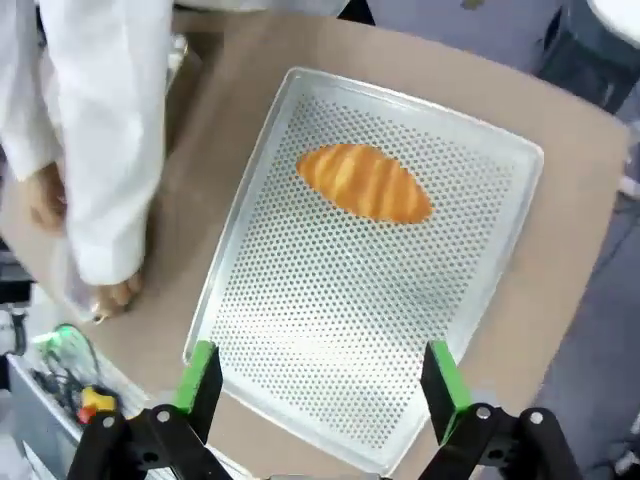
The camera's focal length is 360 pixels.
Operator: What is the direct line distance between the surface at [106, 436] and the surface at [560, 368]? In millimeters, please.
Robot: 1370 mm
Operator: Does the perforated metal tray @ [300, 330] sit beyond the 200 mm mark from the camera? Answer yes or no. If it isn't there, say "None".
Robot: yes
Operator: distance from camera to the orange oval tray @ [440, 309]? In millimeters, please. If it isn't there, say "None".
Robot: None
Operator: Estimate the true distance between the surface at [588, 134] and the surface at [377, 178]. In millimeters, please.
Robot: 244 mm
